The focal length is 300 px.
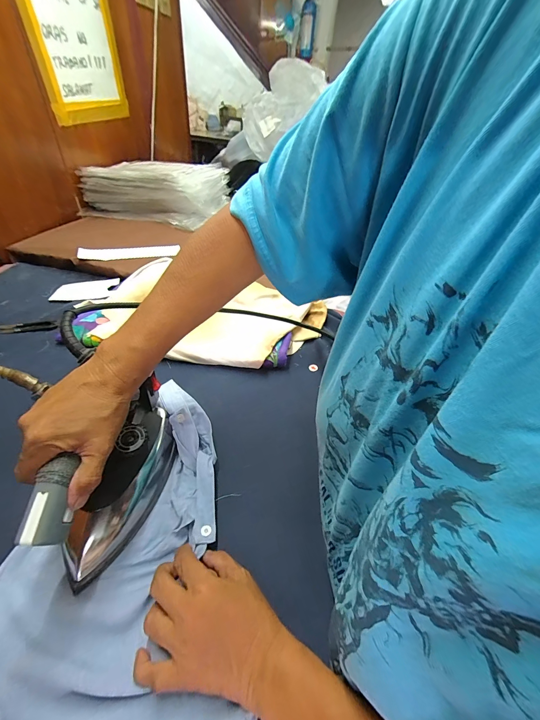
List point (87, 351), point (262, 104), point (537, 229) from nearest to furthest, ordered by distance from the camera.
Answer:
1. point (537, 229)
2. point (87, 351)
3. point (262, 104)

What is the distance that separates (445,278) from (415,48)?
0.117 metres

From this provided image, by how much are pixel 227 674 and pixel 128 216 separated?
3.409 ft

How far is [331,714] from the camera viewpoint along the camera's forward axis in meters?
0.191

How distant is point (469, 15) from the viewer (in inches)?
5.15

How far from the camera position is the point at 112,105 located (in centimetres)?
93.6

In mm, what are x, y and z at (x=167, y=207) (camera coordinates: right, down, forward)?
(-297, -442, 859)

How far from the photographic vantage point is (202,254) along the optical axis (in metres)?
0.272

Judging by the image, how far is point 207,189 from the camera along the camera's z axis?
865 millimetres

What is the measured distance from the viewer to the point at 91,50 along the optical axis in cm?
89.5

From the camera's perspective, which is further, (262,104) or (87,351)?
(262,104)

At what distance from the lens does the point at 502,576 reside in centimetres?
10.5

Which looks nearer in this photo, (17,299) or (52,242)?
(17,299)

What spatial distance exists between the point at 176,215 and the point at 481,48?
0.861 m

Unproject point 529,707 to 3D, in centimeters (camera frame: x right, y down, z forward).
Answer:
(8.8, 11.7, 10.0)

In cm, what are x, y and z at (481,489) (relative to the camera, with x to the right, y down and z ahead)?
(8.9, 5.4, 12.4)

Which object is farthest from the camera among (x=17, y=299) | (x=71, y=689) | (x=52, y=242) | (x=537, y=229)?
(x=52, y=242)

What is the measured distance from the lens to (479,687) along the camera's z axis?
117 mm

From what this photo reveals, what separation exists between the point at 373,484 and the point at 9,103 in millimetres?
1124

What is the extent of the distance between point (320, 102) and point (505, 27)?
0.111 metres

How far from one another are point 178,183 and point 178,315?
2.344 feet

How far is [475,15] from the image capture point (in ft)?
0.424

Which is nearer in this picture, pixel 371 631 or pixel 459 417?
pixel 459 417
